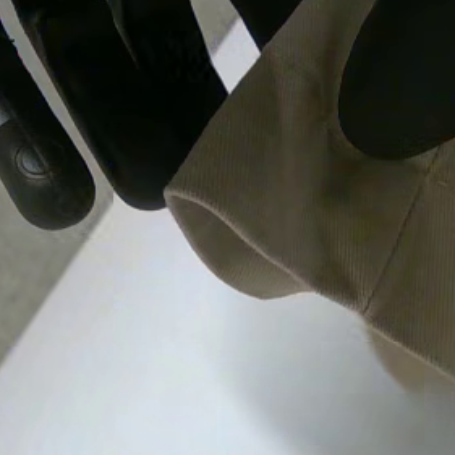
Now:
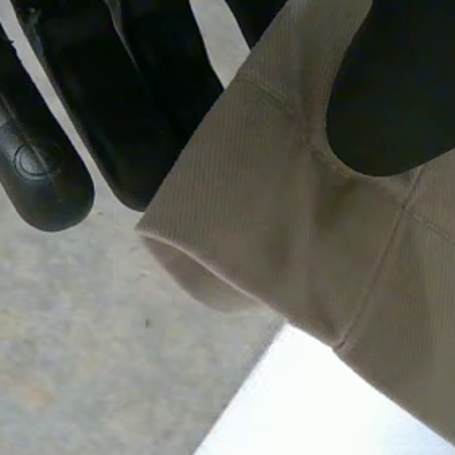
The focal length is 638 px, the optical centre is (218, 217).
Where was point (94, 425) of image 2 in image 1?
out of view
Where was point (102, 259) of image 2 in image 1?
out of view
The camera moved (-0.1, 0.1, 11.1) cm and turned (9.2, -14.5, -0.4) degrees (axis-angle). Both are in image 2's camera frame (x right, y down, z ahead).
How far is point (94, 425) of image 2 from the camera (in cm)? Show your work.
Same point in image 1: out of view, so can't triangulate
Estimated depth: about 53.7 cm
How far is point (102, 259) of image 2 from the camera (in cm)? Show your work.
Same point in image 1: out of view, so can't triangulate
Estimated depth: about 53.7 cm
